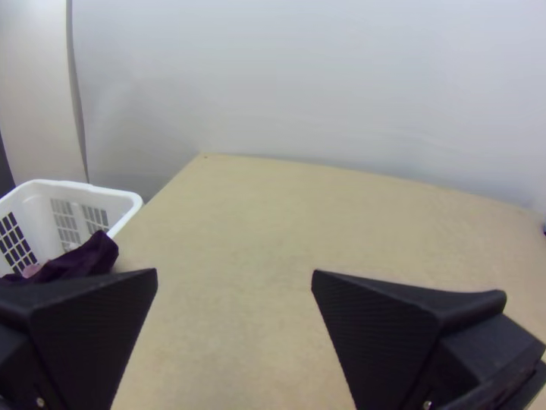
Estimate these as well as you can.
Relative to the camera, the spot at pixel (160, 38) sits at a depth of 45.8 centimeters.
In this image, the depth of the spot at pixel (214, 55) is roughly 48.3 centimeters.
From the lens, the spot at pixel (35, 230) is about 45.0 centimeters away.
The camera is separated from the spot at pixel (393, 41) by 43.9 centimeters.
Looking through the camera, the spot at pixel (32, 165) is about 66.4 centimeters away.
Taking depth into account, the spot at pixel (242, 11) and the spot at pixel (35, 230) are 71.1 centimeters apart.
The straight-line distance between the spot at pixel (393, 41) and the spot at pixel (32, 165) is 119.6 centimeters.
